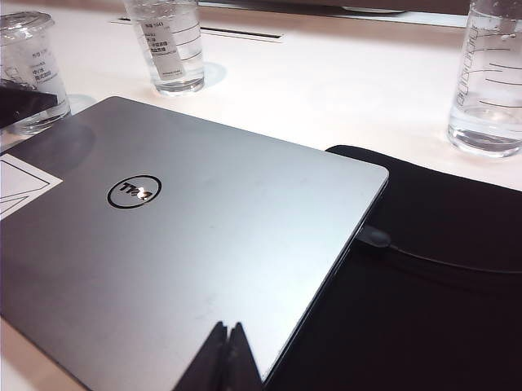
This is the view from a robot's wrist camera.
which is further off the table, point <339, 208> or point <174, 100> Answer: point <339, 208>
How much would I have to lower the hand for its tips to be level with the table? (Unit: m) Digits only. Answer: 0.113
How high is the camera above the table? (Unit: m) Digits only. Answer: 0.202
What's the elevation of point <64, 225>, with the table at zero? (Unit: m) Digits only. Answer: 0.025
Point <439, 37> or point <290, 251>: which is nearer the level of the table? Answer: point <439, 37>
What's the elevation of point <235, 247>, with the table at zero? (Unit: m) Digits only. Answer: 0.026
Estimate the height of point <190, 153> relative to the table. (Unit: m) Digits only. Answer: 0.026
